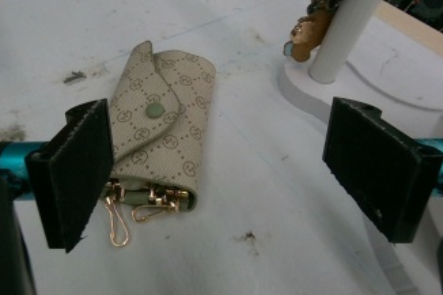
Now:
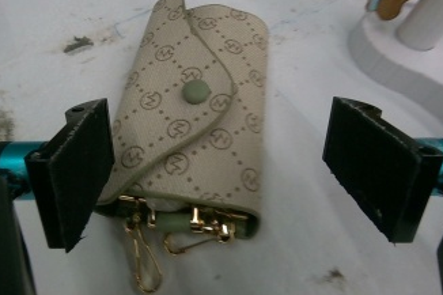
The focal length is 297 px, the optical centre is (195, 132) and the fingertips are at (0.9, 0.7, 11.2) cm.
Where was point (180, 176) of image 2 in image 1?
[141, 165]
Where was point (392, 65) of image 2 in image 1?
[302, 94]
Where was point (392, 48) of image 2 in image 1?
[303, 81]
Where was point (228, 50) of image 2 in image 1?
[181, 83]
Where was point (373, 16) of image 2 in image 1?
[292, 59]
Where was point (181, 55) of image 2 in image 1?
[147, 86]
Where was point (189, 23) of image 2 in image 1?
[154, 64]
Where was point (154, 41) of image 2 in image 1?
[129, 76]
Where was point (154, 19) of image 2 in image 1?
[130, 60]
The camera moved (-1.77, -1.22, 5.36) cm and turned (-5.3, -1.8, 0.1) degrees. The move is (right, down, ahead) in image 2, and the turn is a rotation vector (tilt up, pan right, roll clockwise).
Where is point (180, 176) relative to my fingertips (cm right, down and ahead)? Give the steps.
Same point in image 1: (141, 165)
Lens distortion: small
Without the rotation = (141, 165) rotated by (5.3, 1.8, -0.1) degrees = (151, 137)
Shift in y = 137 - 176 = -39 px
Pixels from centre = 137 - 132 = 5 px
Depth = (focal length × move down - pixels from centre × move ahead) / shift = (297 × (-1.22) - 5 × 5.36) / (-39) = (-362.34 - 26.8) / (-39) = -389.14 / (-39) = 10.0 cm
Right of the camera = (x - centre x) × depth / focal length = (180 - 195) × 10.0 / 297 = -0.5 cm
Down from the camera = (y - centre y) × depth / focal length = (176 - 132) × 10.0 / 297 = 1.5 cm
Offset = (right, down, depth) - fingertips = (-0.5, 1.5, 10.0) - (0.9, 0.7, 11.2) = (-1.4, 0.8, -1.2) cm
Between the fingers? yes
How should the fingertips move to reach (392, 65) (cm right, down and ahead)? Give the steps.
Same point in image 1: (302, 94)
Lens distortion: small
Without the rotation = (302, 94) rotated by (5.3, 1.8, -0.1) degrees = (314, 65)
Shift in x = 314 - 392 = -78 px
Pixels from centre = 314 - 195 = 119 px
Depth = (focal length × move right - pixels from centre × move ahead) / shift = (297 × (-1.77) - 119 × 5.36) / (-78) = (-525.69 - 637.84) / (-78) = -1163.53 / (-78) = 14.9 cm
Right of the camera = (x - centre x) × depth / focal length = (392 - 195) × 14.9 / 297 = 9.9 cm
Down from the camera = (y - centre y) × depth / focal length = (65 - 132) × 14.9 / 297 = -3.4 cm
Offset = (right, down, depth) - fingertips = (9.9, -3.4, 14.9) - (0.9, 0.7, 11.2) = (9.0, -4.1, 3.7) cm
Between the fingers? no
